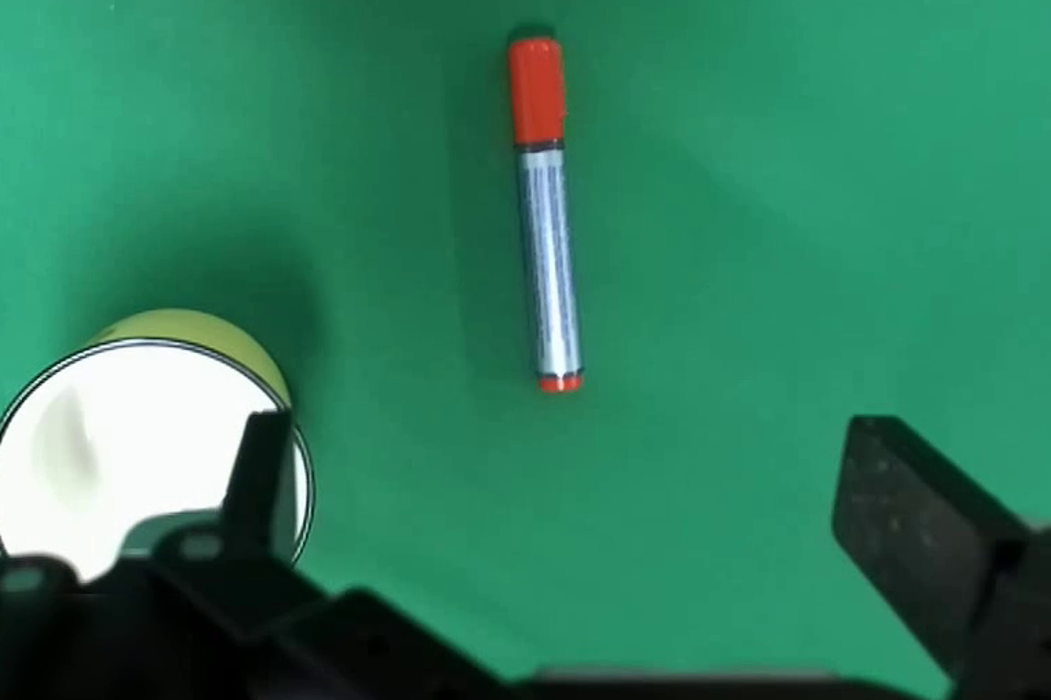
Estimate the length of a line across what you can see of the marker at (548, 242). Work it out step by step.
Physical span ≈ 13.1 cm
Endpoints: (533, 36), (560, 392)
Span in the image = √((560 − 533)² + (392 − 36)²) = 357 px
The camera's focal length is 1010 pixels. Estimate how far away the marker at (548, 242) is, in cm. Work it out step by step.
Depth = focal length × physical span ÷ span in the image = 1010 × 13.1 ÷ 357 = 37.1 cm
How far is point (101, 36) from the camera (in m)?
0.355
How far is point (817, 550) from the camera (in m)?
0.429
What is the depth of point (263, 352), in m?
0.365
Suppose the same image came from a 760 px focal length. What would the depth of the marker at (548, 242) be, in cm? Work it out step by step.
Depth = focal length × physical span ÷ span in the image = 760 × 13.1 ÷ 357 = 27.9 cm
